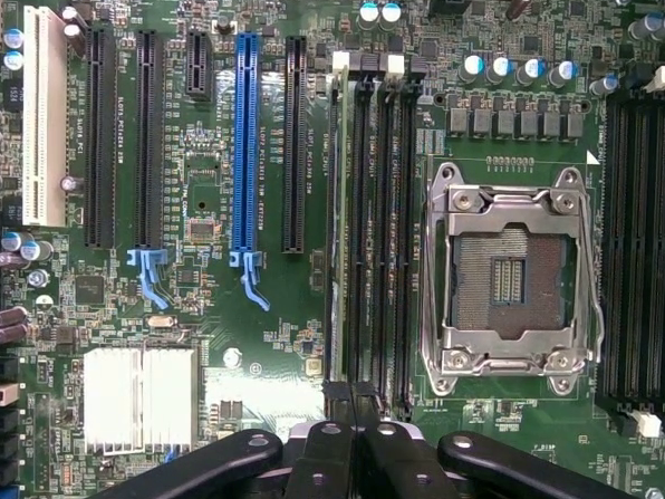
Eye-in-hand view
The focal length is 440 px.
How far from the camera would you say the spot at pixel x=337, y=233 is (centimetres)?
19.3 centimetres

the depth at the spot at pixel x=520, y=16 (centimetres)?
19.9 centimetres

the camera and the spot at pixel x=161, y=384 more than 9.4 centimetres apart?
yes

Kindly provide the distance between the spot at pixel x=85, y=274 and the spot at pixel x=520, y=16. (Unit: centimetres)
22.5 centimetres

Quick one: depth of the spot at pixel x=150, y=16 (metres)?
0.190 metres

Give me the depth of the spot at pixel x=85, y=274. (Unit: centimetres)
19.0 centimetres

